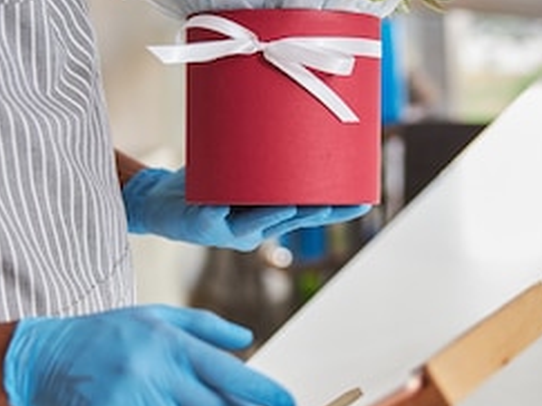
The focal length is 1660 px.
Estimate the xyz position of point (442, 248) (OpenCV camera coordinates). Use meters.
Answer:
(0.25, 0.07, 2.40)

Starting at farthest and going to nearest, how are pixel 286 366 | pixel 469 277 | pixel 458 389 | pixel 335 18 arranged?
pixel 469 277 → pixel 286 366 → pixel 335 18 → pixel 458 389

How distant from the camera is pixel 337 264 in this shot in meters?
5.28

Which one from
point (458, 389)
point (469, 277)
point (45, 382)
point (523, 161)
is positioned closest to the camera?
point (458, 389)

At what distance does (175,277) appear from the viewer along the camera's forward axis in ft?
16.8

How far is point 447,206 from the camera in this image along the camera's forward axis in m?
2.66

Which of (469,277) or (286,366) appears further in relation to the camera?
(469,277)

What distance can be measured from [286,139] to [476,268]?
828 mm

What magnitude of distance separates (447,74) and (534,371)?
4278 mm

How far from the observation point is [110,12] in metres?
4.68

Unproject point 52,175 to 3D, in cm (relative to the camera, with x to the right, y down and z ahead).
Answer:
(-20, -3, 155)

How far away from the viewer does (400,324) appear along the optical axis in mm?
2027

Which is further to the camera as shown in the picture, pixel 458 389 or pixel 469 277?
pixel 469 277

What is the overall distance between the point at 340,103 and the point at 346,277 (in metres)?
0.77

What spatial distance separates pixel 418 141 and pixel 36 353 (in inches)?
127

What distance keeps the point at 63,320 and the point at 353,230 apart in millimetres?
4278

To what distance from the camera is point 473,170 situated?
291cm

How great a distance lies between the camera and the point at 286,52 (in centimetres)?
148

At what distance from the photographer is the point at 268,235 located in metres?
1.66

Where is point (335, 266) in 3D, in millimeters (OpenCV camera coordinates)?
(206, 202, 5278)

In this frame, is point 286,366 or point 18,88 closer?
point 18,88

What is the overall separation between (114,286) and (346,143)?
306mm

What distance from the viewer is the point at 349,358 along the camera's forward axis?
1.90 m
